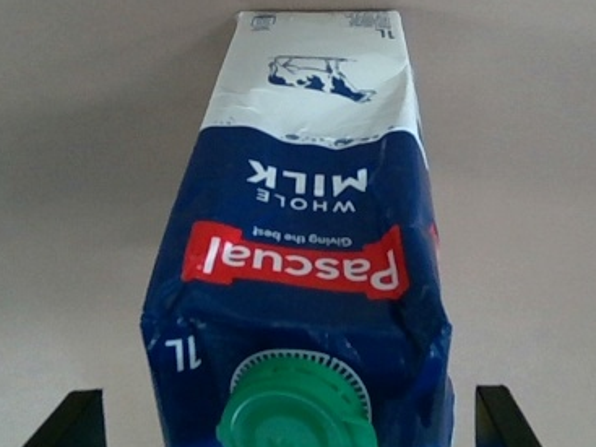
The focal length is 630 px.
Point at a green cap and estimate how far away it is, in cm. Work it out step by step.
Location: (298, 434)
Edge pixels: (218, 425), (371, 425)
Size in the image = 371 - 218 = 153 px
True size: about 3.2 cm
Distance = focal length * true size / size in the image = 630 * 3.2 / 153 = 13.2 cm
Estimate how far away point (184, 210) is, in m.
0.162
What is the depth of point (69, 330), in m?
0.386
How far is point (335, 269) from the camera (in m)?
0.147
